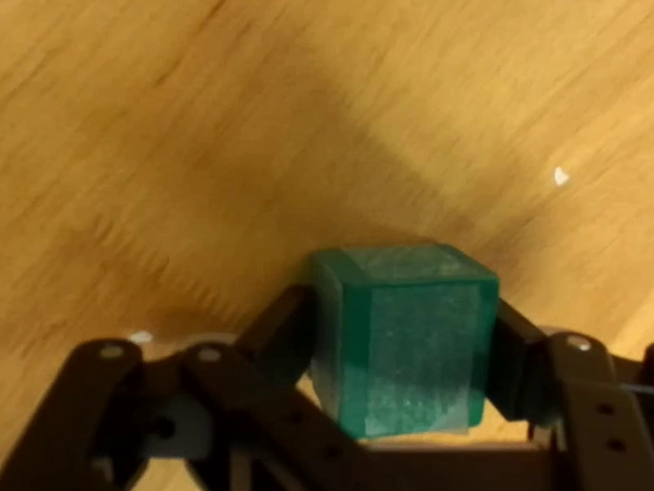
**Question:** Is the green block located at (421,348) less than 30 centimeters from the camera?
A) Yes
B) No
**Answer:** A

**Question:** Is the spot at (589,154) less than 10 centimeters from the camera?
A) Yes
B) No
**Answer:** B

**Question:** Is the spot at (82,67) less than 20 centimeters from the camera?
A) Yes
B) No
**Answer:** A

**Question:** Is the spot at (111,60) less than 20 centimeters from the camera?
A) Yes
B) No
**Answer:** A

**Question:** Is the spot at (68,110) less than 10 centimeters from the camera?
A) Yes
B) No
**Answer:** B

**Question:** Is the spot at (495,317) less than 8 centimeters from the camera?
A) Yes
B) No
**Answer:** B

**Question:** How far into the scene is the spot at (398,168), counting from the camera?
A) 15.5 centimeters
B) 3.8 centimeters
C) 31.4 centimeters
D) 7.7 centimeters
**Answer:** A

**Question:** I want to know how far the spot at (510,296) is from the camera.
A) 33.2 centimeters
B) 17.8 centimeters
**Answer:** B

